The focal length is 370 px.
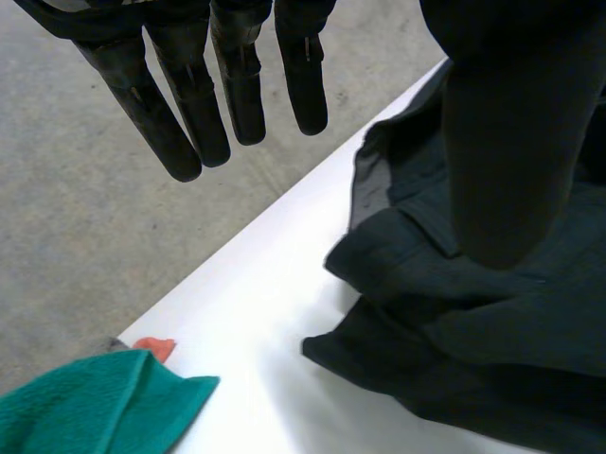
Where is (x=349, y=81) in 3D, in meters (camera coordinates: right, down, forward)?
(0.088, -0.286, 0.713)

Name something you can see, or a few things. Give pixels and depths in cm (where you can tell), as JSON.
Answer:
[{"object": "towel", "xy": [94, 406], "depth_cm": 28.6}, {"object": "garment", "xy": [474, 322]}, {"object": "grey concrete floor", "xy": [84, 227], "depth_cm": 56.8}]

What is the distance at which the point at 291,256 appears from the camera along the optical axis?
0.436m

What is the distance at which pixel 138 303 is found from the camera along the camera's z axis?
2.028ft

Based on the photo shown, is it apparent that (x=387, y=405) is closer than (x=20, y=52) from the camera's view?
Yes

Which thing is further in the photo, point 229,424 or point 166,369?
point 166,369

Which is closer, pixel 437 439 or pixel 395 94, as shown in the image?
pixel 437 439

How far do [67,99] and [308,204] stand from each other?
38.0 centimetres

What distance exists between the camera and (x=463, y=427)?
0.174m

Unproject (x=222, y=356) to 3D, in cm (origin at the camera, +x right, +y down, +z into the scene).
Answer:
(-7.6, 11.9, 34.9)

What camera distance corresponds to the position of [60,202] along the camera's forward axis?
21.64 inches

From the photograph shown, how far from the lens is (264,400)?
26.5 centimetres

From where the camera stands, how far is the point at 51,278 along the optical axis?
56.1cm

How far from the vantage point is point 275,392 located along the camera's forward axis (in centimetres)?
26.5

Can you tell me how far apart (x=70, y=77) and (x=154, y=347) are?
0.404 meters

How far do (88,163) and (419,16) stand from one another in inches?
27.09

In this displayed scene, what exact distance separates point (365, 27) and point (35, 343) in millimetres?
789

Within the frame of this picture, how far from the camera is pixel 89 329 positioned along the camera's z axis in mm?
594
